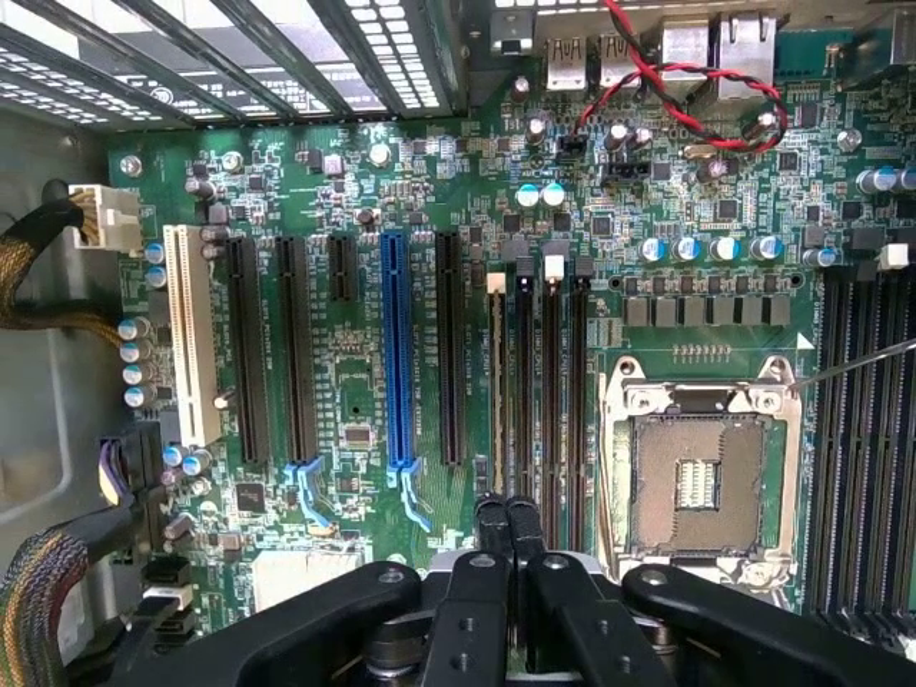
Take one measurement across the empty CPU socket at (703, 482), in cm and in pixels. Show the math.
Actual size ≈ 7.2 cm
Opposite edges: (703, 379), (703, 558)
Size in the image = 558 − 379 = 179 px
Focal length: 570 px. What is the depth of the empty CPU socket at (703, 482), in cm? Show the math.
Depth = focal length × actual size / size in the image = 570 × 7.2 / 179 = 22.9 cm
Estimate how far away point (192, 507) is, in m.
0.240
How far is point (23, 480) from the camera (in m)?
0.192
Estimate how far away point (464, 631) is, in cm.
8.1
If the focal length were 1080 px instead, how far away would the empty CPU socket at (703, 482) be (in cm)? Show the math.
Depth = focal length × actual size / size in the image = 1080 × 7.2 / 179 = 43.4 cm
